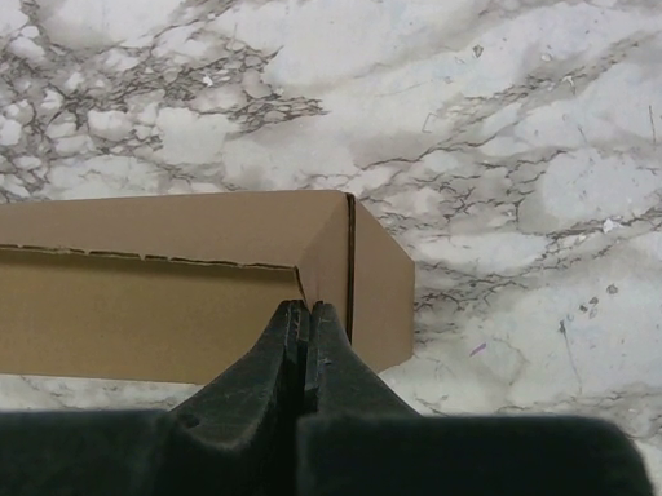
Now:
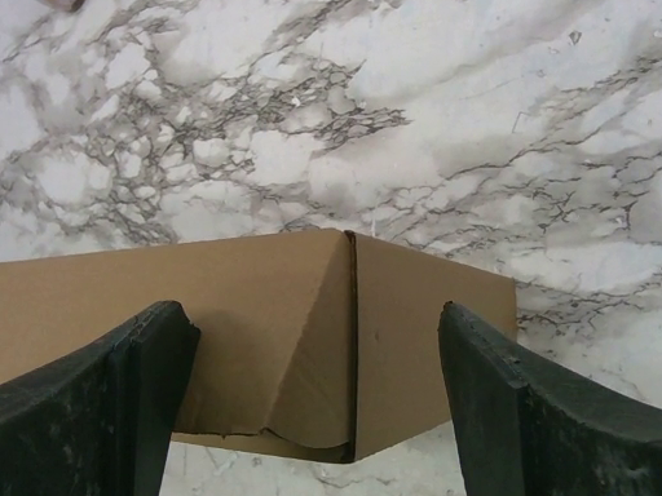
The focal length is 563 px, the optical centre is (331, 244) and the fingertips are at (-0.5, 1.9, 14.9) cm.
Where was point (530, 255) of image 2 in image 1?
[437, 241]
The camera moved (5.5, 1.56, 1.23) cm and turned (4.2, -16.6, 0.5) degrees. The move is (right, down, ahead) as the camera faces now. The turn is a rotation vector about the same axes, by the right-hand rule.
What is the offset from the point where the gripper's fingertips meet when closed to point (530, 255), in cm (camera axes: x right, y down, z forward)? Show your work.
Match in image 1: (437, 241)
Lens distortion: small
Corrected for the turn = (437, 241) rotated by (-4.2, 16.6, -0.5) degrees = (622, 283)
Shift in x = 622 - 530 = 92 px
Pixels from centre = 622 - 331 = 291 px
Depth = (focal length * move right - pixels from centre * move ahead) / shift = (563 * 5.5 - 291 * 1.23) / 92 = (3096.5 - 357.93) / 92 = 2738.57 / 92 = 29.8 cm
Right of the camera = (x - centre x) * depth / focal length = (530 - 331) * 29.8 / 563 = 10.5 cm
Down from the camera = (y - centre y) * depth / focal length = (255 - 244) * 29.8 / 563 = 0.6 cm
From the fingertips = (right, down, depth) - fingertips = (10.5, 0.6, 29.8) - (-0.5, 1.9, 14.9) = (11.0, -1.3, 14.9) cm
Is that point where the fingertips would close? no
